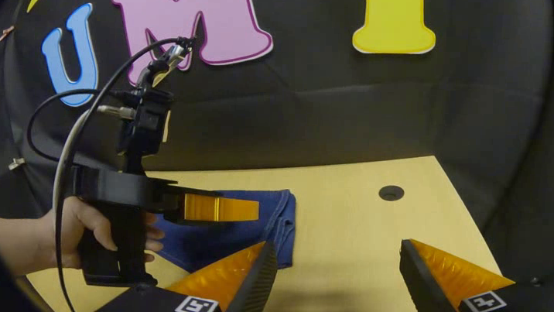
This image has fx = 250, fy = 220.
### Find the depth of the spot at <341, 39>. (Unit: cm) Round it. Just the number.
40

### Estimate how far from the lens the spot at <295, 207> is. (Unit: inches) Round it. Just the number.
20

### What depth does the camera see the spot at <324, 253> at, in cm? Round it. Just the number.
40

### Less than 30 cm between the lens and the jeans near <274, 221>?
no

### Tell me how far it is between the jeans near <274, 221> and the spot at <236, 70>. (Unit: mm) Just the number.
344

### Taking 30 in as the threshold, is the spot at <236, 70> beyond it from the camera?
no

